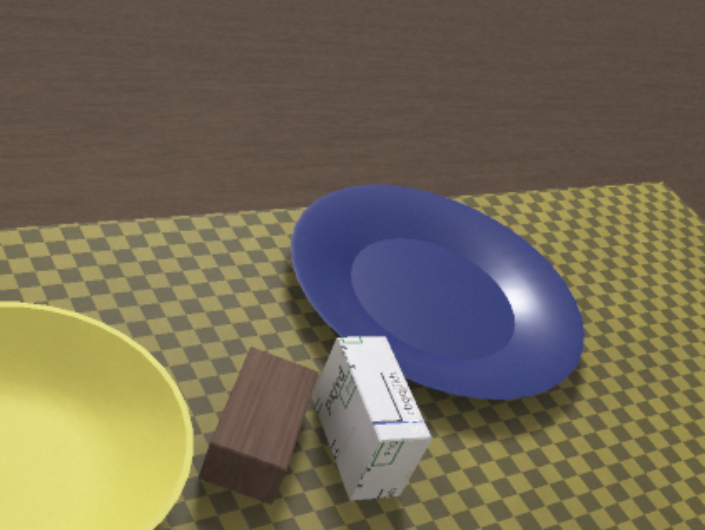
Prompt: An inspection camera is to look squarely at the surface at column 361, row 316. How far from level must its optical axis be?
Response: Approximately 71°.

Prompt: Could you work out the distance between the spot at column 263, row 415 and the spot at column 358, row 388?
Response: Approximately 4.6 cm.

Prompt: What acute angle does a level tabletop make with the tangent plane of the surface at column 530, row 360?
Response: Approximately 16°.

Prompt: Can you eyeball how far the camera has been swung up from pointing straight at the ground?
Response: Approximately 54°.

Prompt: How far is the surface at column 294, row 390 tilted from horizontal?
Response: Approximately 0°.

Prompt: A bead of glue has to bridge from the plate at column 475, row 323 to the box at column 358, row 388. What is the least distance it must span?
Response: Approximately 1.3 cm.

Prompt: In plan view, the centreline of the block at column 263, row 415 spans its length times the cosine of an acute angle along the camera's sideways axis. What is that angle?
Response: Approximately 79°.

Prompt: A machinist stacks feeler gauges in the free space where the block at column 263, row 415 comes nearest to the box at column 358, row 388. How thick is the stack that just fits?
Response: Approximately 0.5 cm.

